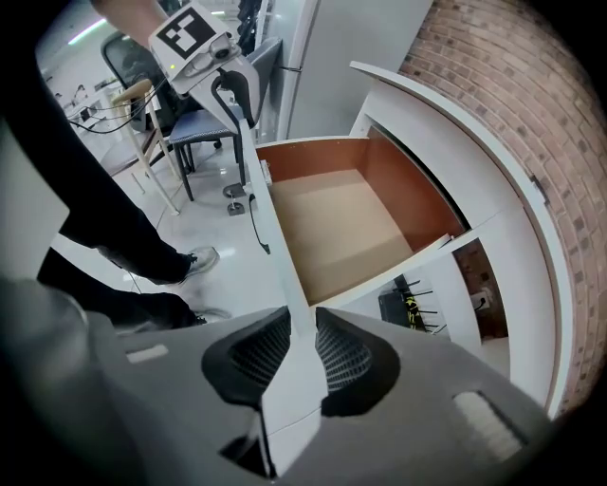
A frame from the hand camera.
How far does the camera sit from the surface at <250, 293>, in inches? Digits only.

24.0

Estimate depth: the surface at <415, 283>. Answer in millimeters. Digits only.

650

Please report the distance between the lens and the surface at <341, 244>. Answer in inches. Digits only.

10.8

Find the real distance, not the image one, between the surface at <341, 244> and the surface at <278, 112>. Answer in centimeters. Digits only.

62.0

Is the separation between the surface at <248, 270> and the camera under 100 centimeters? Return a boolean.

True

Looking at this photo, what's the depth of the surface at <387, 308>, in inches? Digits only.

27.0

